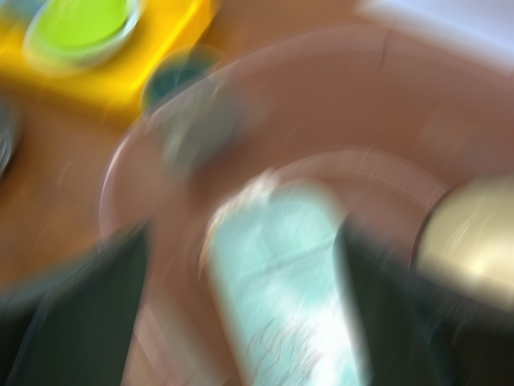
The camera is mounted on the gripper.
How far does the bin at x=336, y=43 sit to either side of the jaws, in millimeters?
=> right: 79
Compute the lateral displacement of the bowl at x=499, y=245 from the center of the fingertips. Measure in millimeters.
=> right: 198
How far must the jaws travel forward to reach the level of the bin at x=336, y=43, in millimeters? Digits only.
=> 224
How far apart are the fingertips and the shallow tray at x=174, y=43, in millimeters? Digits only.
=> 423
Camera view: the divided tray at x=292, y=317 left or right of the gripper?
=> right
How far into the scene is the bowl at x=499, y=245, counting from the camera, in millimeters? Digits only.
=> 296
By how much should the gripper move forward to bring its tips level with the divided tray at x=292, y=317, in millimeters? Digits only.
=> 56
